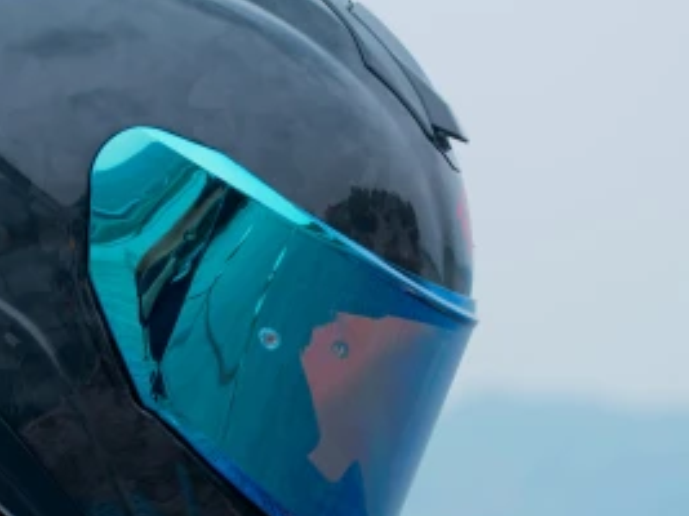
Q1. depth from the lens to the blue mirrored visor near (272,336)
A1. around 1.50 m

